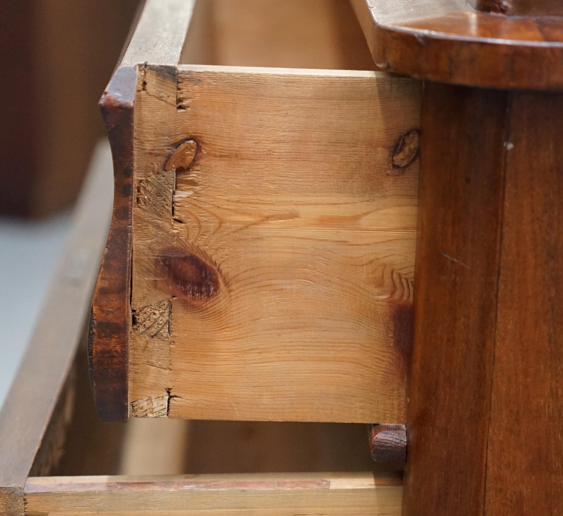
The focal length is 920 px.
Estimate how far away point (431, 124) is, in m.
0.389
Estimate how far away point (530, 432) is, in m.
0.382
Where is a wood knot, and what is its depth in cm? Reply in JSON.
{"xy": [187, 275], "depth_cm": 41.6}
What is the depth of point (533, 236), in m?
0.365
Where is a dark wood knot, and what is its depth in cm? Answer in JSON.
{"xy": [406, 149], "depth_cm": 40.7}
